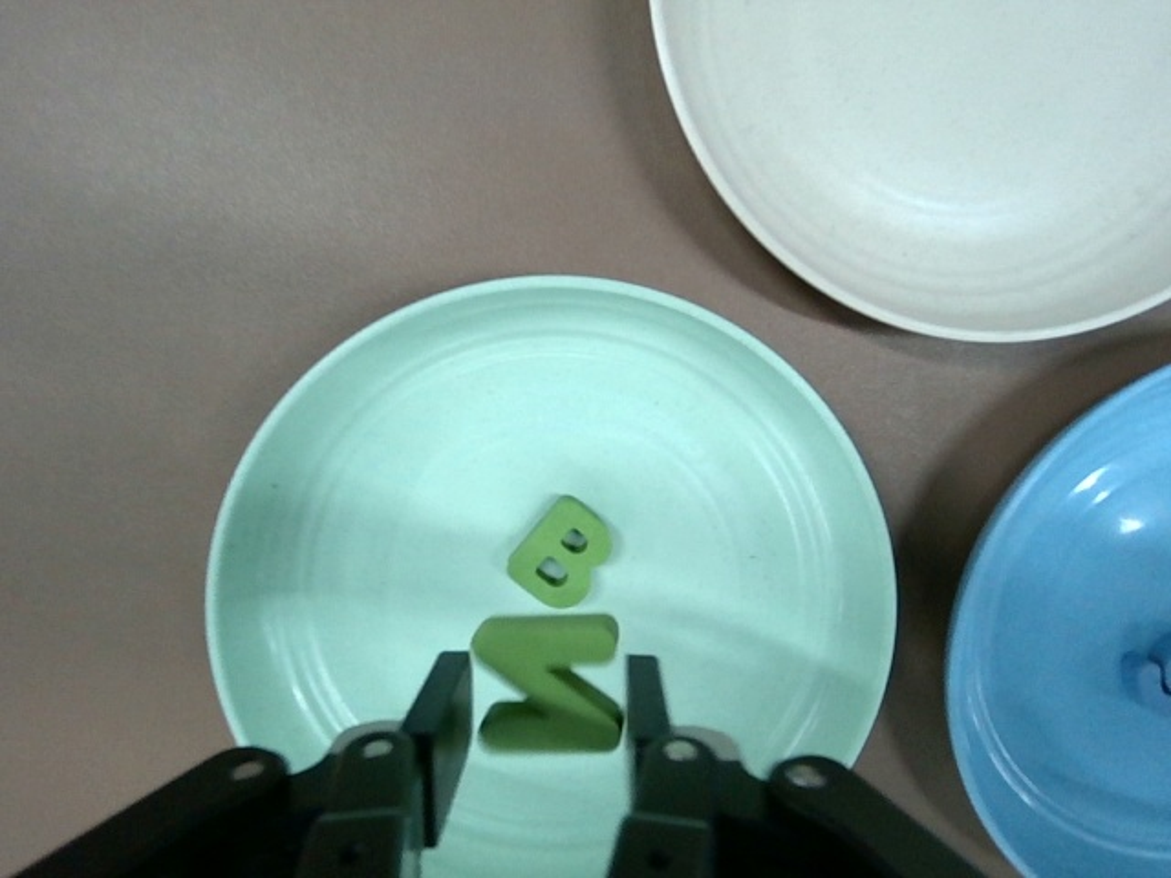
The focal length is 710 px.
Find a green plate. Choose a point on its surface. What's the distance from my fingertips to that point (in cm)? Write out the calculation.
Where the fingertips would meet: pixel (546, 715), depth ~ 16.4 cm
Green plate: pixel (392, 483), depth ~ 21.5 cm
Ahead = object depth - fingertip depth = 21.5 - 16.4 = 5.1 cm
Right of the fingertips ~ -5.0 cm
Down from the fingertips ~ -5.1 cm
Total distance = sqrt(ahead**2 + right**2 + down**2) = sqrt(5.1**2 + (-5.0)**2 + (-5.1)**2) = 8.8 cm
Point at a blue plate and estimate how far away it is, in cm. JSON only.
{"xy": [1058, 699], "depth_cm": 23.1}
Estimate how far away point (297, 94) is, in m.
0.206
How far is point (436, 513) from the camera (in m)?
0.219
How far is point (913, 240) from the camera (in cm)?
20.9
